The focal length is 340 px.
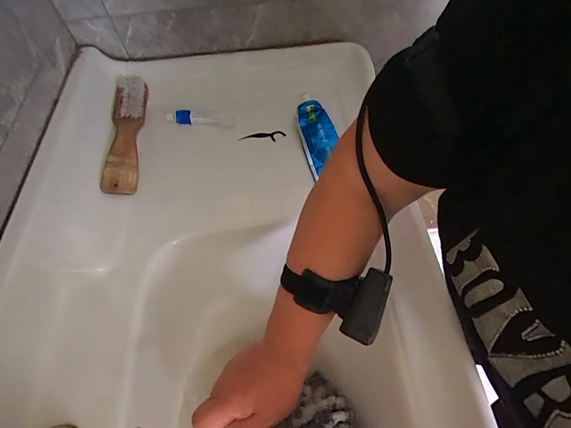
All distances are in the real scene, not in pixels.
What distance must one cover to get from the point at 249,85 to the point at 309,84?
0.334 feet

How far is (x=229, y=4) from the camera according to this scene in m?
0.492

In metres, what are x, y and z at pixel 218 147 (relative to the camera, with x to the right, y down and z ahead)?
(-0.102, -0.103, 0.523)

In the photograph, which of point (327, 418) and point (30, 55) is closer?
point (327, 418)

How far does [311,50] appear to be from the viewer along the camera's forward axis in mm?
559

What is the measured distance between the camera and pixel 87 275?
1.351 ft

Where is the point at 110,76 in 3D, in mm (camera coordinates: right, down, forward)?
(-269, -212, 530)

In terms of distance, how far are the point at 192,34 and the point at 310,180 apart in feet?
0.944

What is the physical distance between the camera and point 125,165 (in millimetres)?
479

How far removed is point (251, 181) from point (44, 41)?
32.5cm

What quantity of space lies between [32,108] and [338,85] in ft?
1.445

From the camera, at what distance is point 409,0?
534 millimetres

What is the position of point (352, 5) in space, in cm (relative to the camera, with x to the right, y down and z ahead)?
(10.7, -32.9, 53.1)

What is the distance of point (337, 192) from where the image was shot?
310 millimetres

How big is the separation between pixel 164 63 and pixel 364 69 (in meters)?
0.330

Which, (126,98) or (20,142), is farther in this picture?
(126,98)

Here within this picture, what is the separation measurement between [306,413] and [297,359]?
6.6 cm

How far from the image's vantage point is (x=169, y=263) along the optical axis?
450 millimetres

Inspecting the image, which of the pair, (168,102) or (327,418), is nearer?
(327,418)

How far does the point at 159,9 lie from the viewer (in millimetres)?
476

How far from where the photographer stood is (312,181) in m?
0.562

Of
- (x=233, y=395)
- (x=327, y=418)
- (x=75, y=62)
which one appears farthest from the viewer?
(x=75, y=62)

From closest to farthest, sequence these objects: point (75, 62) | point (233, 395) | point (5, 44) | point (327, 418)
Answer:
point (233, 395) → point (327, 418) → point (5, 44) → point (75, 62)
